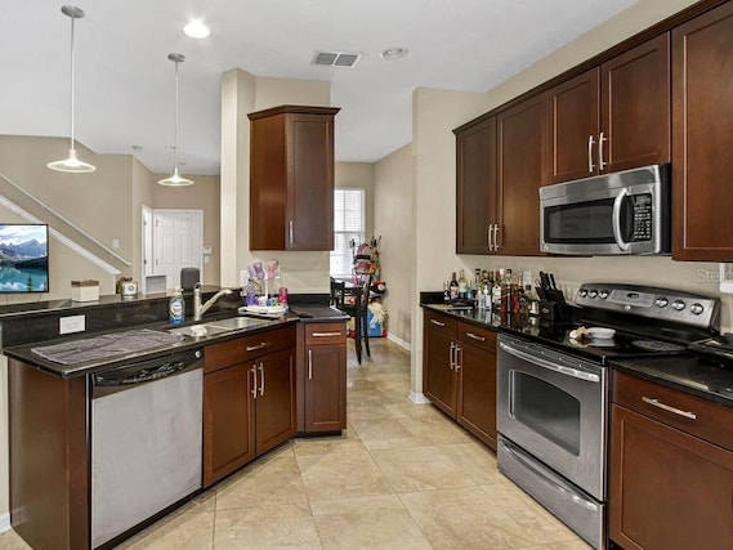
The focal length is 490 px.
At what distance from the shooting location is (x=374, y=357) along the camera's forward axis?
6.22m

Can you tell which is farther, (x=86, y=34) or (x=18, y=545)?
(x=86, y=34)

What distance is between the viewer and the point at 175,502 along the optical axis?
2.52 m

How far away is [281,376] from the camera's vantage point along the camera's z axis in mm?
3310

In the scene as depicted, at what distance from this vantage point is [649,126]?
238cm

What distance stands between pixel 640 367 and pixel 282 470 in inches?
83.4

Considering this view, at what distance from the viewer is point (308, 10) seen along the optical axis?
2.97 meters

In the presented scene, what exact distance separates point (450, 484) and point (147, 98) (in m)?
4.31

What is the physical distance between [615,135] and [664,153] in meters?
0.35

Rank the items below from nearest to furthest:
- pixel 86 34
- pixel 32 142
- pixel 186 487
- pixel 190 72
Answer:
pixel 186 487 → pixel 86 34 → pixel 190 72 → pixel 32 142

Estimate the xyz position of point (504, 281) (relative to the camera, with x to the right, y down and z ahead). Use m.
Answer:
(1.11, 0.05, 3.97)

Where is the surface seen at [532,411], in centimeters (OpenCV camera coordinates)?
(93, 76, 274)

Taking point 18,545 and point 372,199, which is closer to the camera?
point 18,545

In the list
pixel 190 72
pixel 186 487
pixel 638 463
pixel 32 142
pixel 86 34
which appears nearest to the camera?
pixel 638 463

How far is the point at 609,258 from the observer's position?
3.09 meters

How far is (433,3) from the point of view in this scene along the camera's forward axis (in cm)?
288

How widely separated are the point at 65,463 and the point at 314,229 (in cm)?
232

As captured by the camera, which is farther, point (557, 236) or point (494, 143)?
point (494, 143)

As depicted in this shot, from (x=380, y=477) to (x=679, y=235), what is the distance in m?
2.08

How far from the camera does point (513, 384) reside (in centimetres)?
291

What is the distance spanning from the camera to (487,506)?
8.67 feet

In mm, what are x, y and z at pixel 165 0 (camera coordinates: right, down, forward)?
(-1176, -1604, 2847)

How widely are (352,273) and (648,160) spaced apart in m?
5.58
